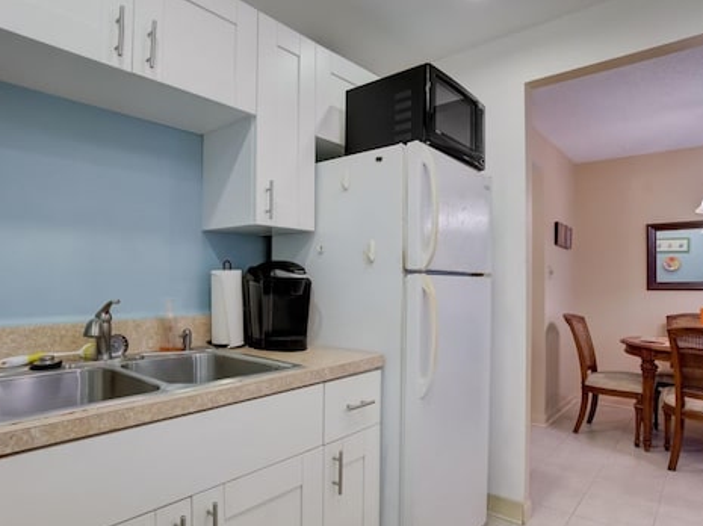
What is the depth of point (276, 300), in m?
1.774
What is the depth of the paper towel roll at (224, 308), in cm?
182.9
